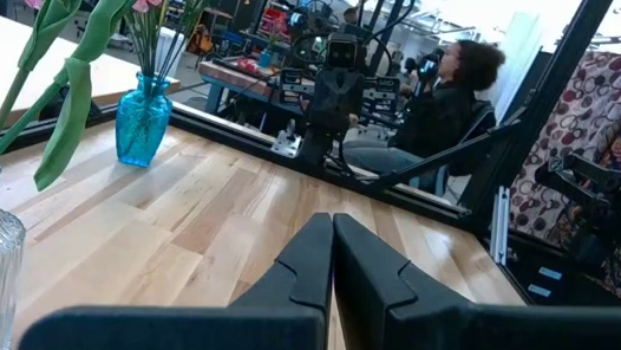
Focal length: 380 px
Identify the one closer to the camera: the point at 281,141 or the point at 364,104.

point at 364,104

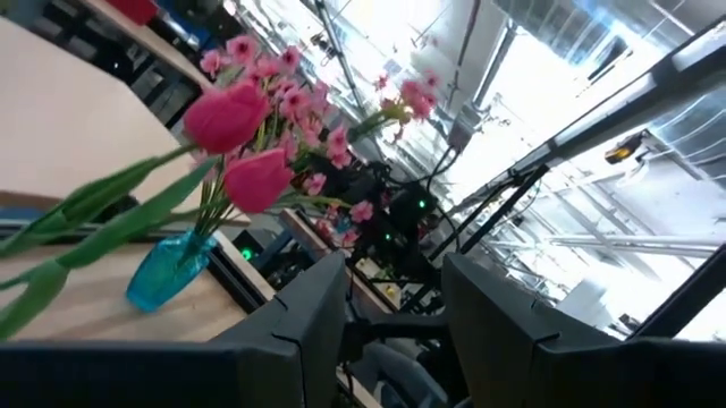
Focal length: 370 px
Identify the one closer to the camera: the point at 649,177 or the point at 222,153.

point at 222,153

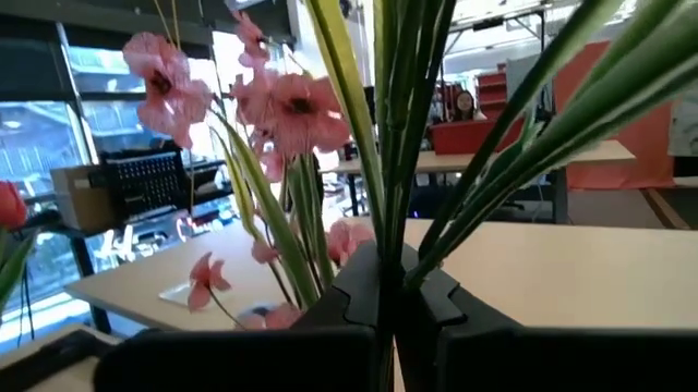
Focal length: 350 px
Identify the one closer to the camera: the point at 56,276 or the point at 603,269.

point at 603,269

